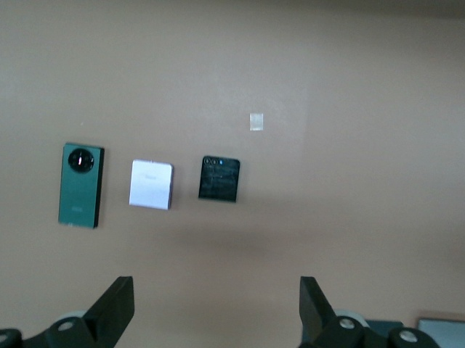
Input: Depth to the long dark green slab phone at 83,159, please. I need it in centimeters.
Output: It's roughly 52 centimeters from the lens.
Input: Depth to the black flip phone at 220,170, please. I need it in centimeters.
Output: It's roughly 53 centimeters from the lens.
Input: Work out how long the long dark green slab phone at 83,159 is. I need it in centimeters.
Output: It's about 15 centimeters long.
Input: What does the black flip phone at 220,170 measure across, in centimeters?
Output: Around 7 centimeters across.
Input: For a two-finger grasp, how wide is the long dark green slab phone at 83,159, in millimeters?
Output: Approximately 73 millimeters.
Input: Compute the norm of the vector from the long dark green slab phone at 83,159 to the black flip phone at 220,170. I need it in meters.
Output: Roughly 0.25 meters.
